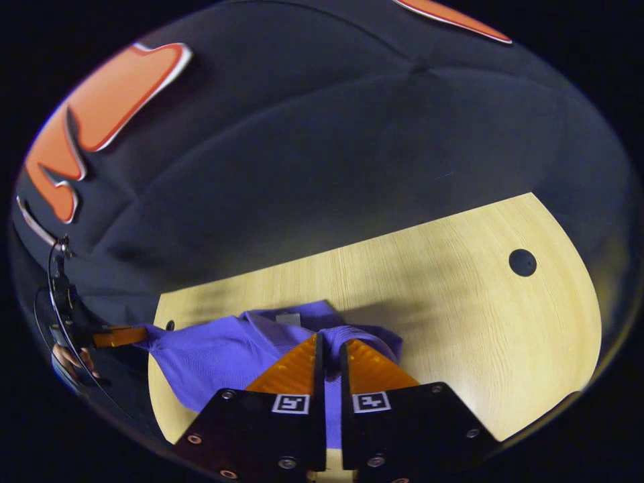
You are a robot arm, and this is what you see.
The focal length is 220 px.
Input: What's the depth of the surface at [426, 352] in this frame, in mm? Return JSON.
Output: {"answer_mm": 230}
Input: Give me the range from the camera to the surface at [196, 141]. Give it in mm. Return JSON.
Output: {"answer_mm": 147}
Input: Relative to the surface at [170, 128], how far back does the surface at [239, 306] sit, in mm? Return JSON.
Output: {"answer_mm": 304}
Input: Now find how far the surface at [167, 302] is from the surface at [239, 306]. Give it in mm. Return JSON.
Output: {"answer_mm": 360}
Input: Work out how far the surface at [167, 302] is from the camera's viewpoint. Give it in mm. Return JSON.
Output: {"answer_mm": 551}
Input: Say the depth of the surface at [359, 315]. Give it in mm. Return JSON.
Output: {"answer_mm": 313}
